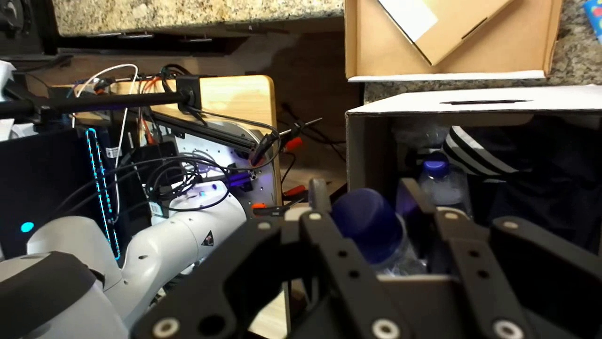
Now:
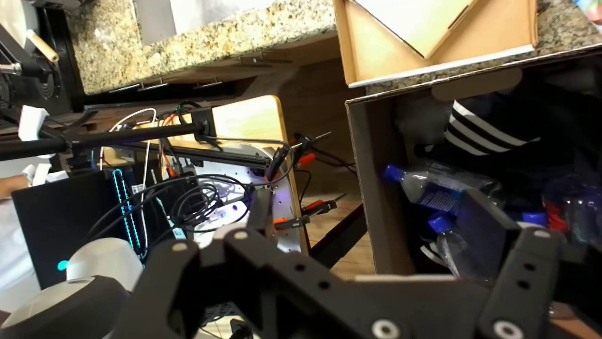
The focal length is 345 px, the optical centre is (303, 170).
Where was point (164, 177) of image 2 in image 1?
[142, 143]
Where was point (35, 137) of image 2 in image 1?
[1, 97]
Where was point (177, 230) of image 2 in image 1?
[153, 205]
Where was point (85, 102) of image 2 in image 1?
[59, 44]
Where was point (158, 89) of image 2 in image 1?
[141, 39]
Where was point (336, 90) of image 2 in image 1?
[333, 65]
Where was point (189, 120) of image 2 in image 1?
[173, 88]
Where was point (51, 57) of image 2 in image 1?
out of view
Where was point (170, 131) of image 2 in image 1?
[153, 99]
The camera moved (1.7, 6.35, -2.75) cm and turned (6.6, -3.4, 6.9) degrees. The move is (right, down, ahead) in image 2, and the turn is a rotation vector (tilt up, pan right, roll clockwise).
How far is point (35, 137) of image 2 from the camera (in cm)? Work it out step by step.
Match in image 1: (1, 97)
Lens distortion: small
Corrected for the turn = (1, 97) rotated by (-6.6, 3.4, -6.9) degrees = (35, 173)
Shift in y = 173 − 137 = 36 px
Pixels from centre = 173 − 170 = 3 px
Depth = (focal length × move down − pixels from centre × move ahead) / shift = (345 × 6.35 − 3 × (-2.75)) / 36 = (2190.75 − (-8.25)) / 36 = 2199 / 36 = 61.1 cm
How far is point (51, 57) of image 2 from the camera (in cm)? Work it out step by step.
Match in image 1: out of view, so can't triangulate
Depth by eye ≈ 121.2 cm
